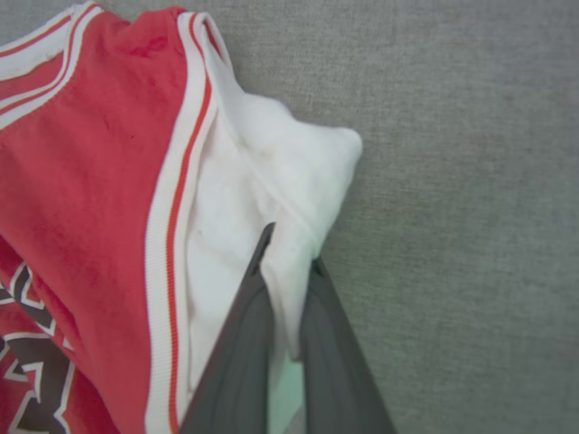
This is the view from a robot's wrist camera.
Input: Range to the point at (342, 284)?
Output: The depth is 120mm.
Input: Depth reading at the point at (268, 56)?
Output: Its depth is about 129mm.
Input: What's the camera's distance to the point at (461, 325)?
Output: The camera is 113mm from the point at (461, 325).
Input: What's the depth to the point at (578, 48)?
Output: Roughly 110mm from the viewpoint.
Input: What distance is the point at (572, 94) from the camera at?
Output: Its depth is about 109mm.
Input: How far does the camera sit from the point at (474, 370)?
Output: About 112mm.
